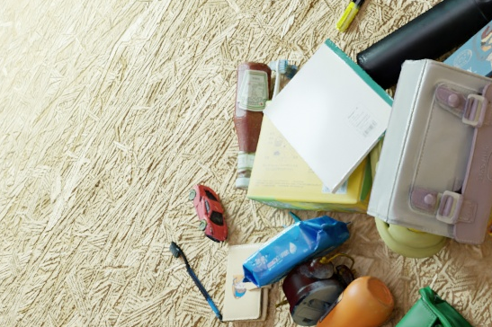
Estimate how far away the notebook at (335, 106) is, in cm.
116.2
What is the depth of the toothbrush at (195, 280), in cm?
131.2
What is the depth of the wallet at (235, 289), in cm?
124.1
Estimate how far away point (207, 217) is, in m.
1.30
